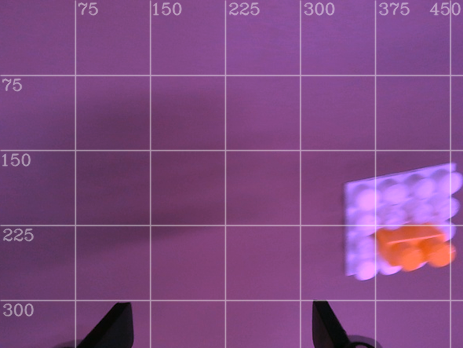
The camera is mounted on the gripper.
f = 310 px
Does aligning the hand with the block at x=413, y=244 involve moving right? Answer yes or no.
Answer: Yes
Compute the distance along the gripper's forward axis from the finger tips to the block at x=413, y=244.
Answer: 15.9 centimeters in the pointing direction.
